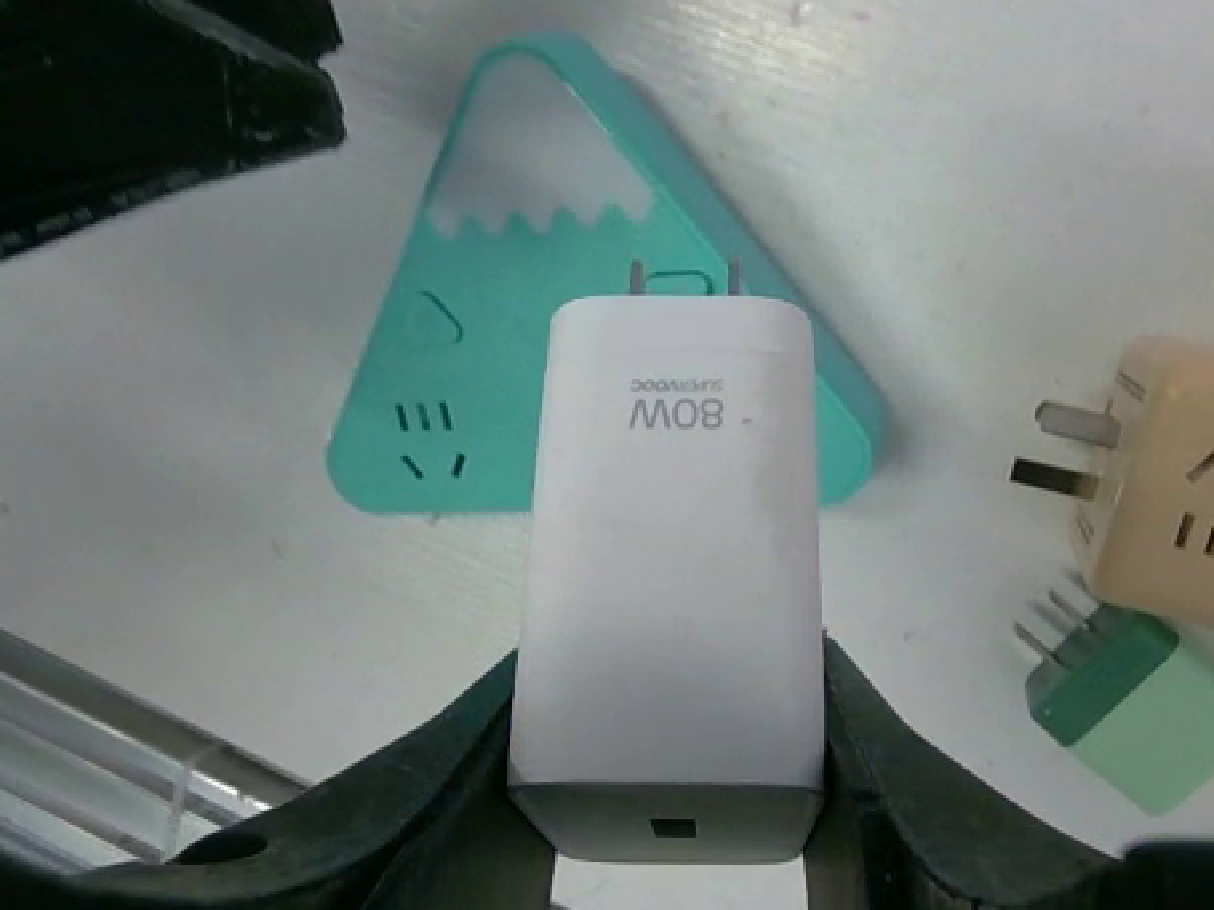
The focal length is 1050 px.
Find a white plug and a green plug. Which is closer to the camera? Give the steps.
White plug: pixel (665, 727), depth ≈ 10.1 cm
Green plug: pixel (1153, 713), depth ≈ 26.3 cm
Comparison: 10.1 < 26.3
Closer to the camera: white plug
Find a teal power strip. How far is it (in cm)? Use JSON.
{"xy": [558, 185], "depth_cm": 24.4}
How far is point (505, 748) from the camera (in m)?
0.106
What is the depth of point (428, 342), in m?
0.268
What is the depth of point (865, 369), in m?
0.284
